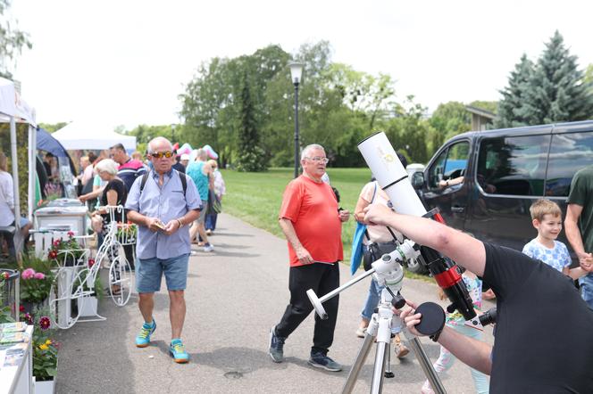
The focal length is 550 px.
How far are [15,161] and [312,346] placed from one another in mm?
5193

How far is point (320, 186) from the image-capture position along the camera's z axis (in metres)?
4.94

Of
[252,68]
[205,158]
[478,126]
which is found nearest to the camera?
[205,158]

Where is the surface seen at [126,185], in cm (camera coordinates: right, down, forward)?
(-236, -15, 759)

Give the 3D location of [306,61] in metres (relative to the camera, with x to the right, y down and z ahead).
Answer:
(1.10, -14.44, 58.44)

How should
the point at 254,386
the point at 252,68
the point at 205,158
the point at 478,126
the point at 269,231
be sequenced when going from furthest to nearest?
1. the point at 252,68
2. the point at 478,126
3. the point at 269,231
4. the point at 205,158
5. the point at 254,386

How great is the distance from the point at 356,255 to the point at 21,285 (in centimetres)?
331

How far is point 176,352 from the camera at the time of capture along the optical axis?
496 centimetres

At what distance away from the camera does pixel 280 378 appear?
460 cm

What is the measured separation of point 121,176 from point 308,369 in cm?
425

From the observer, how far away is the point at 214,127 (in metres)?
68.2

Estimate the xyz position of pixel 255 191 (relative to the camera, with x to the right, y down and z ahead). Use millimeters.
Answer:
(-2204, -315, 29688)

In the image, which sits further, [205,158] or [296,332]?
[205,158]

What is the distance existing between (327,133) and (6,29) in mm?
32114

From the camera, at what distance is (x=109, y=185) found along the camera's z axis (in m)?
7.26

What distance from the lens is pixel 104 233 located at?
24.8 feet

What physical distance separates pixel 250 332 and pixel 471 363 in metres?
3.88

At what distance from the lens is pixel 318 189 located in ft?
16.1

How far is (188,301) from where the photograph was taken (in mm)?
7078

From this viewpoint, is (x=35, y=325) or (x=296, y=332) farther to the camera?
(x=296, y=332)

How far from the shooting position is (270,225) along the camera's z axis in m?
15.2

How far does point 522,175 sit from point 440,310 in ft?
17.1

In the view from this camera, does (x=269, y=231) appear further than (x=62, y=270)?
Yes
